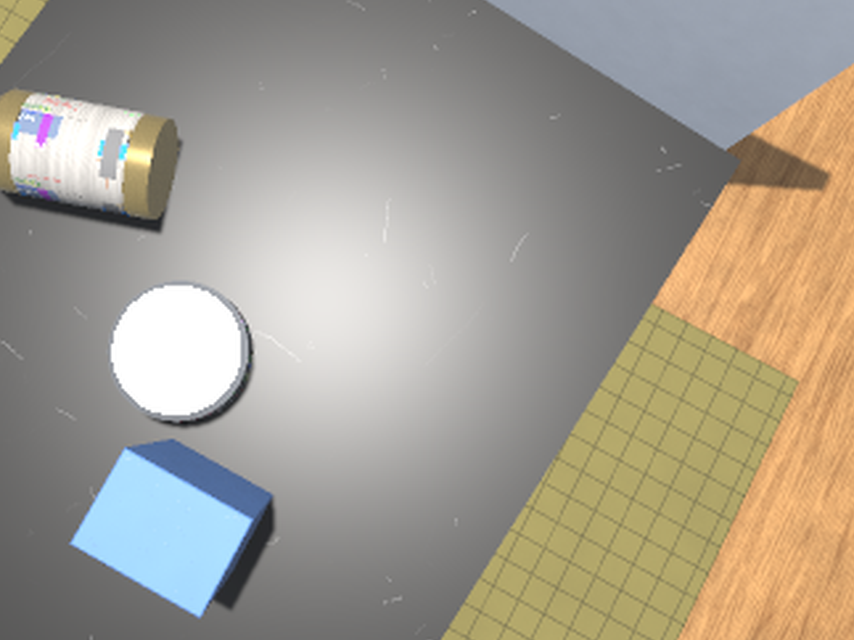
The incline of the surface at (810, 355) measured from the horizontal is 0°.
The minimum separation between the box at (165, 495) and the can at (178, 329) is 1 centimeter.
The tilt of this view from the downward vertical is 8°.
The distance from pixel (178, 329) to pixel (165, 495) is 13 centimeters.
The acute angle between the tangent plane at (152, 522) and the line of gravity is 90°.
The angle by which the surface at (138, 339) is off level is 0°.
